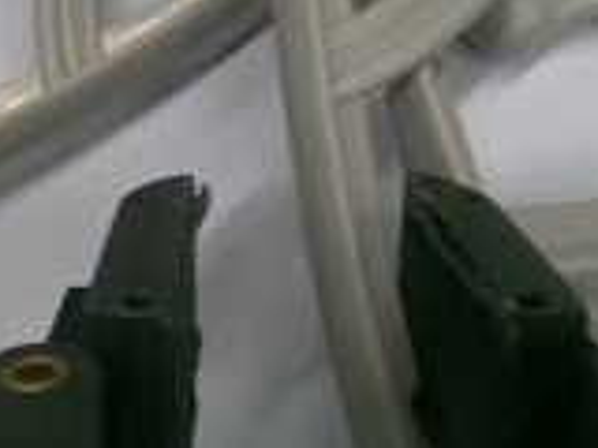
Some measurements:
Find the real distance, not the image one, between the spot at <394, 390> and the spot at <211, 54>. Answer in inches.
2.5 in
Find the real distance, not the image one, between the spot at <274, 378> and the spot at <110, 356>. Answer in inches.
1.8 in
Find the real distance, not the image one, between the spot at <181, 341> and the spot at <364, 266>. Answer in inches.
1.0 in
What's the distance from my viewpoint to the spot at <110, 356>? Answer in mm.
73 mm
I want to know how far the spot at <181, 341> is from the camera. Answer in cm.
7.7 cm
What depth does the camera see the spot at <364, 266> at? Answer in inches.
3.6 in
